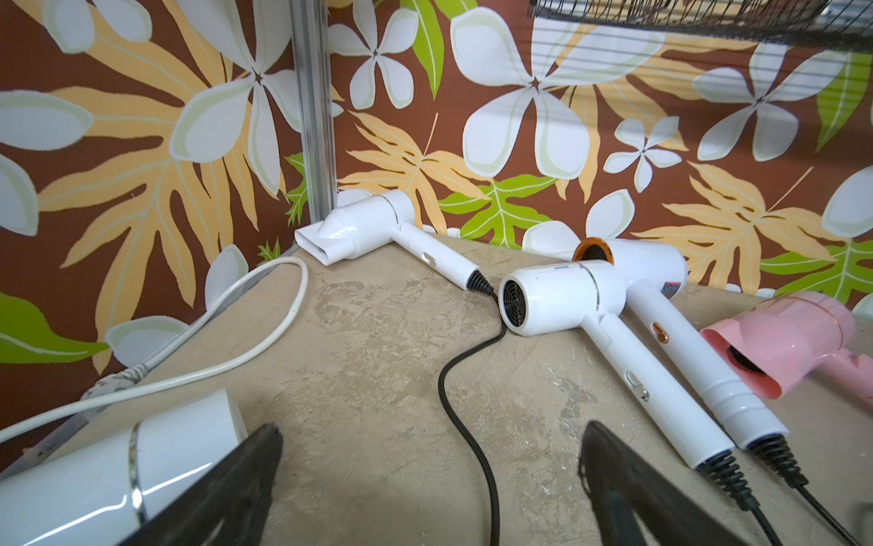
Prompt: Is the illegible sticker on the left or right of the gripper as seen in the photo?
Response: Right.

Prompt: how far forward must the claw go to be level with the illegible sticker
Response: Roughly 251 millimetres.

